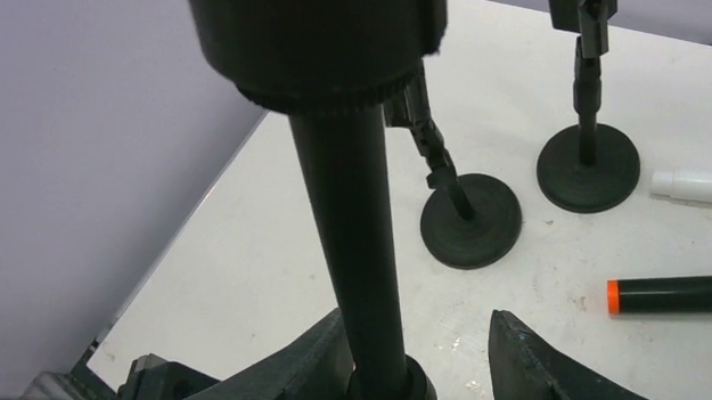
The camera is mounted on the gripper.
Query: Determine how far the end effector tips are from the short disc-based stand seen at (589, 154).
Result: 16.8 inches
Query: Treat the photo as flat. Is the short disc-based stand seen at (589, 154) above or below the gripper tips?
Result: above
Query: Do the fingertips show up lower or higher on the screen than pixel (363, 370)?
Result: higher
